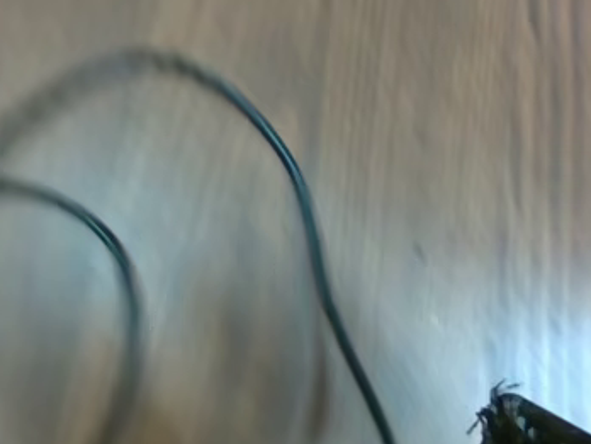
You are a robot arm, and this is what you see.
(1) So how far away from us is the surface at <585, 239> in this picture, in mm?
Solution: Roughly 253 millimetres.
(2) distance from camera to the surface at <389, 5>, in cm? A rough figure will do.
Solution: 25 centimetres from the camera.
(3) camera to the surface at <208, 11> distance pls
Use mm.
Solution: 239 millimetres or so.
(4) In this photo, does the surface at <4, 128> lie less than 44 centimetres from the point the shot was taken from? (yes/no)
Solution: Yes
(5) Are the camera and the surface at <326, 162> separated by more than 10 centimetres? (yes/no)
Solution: Yes
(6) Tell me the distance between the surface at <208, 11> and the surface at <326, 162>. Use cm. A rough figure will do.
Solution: Around 8 centimetres.
